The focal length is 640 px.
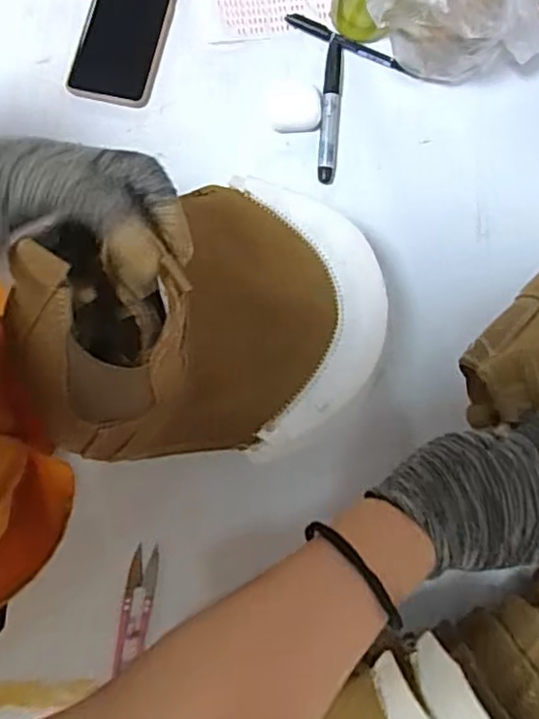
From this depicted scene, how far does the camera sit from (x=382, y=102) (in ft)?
1.89

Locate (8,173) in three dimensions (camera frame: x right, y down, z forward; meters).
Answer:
(-0.128, -0.096, 0.307)

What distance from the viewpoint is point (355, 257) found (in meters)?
0.50

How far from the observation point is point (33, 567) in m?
0.47

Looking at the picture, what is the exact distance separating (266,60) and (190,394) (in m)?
0.34

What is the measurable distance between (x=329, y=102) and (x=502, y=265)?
0.718ft

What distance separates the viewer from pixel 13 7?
58.7 centimetres

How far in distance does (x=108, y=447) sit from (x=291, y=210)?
0.688 ft

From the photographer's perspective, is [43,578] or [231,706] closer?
[231,706]

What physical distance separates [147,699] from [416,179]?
44.5cm

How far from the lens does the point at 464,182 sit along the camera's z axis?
0.58 metres

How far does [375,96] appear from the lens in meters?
0.58

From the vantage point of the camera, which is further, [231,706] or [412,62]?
[412,62]

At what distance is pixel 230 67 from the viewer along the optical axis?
577 mm

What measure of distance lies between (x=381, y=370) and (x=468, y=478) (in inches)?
6.55

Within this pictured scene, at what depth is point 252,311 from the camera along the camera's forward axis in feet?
1.46

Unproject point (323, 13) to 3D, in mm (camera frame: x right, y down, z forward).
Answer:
(54, -348, 571)

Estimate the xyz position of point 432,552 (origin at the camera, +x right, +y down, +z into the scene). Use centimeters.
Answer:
(10.1, 10.5, 43.3)

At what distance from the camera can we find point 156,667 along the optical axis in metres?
0.34

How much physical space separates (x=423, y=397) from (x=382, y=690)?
0.740 feet
